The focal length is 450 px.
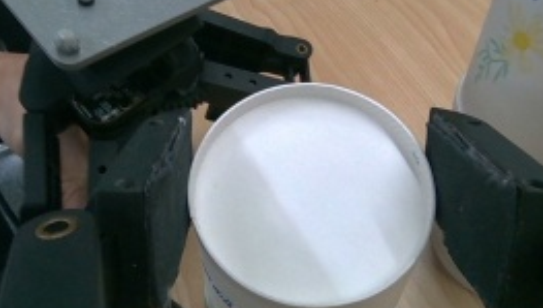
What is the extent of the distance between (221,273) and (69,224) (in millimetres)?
30

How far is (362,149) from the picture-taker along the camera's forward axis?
9.6cm

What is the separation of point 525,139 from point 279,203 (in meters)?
0.094

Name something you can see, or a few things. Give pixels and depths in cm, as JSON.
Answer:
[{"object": "single paper cup", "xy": [308, 224], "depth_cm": 8.8}]

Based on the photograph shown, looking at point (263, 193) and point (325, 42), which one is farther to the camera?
point (325, 42)

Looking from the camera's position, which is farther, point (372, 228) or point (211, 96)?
point (211, 96)

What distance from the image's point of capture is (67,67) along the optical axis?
4.91 inches

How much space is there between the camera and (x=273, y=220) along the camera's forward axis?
0.290 feet

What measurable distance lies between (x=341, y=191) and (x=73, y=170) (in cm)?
11.4

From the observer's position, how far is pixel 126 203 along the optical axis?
70 mm

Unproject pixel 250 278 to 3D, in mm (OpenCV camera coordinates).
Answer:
(-4, 22, 83)

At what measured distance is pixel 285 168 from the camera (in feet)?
0.308

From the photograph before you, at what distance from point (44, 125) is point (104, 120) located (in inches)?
0.78

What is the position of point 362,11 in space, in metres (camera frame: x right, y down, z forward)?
(0.079, -0.124, 0.383)

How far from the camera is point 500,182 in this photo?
0.244 ft

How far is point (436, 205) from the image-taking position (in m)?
0.097

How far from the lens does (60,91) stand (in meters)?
0.158

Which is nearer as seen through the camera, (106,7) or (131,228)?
(131,228)
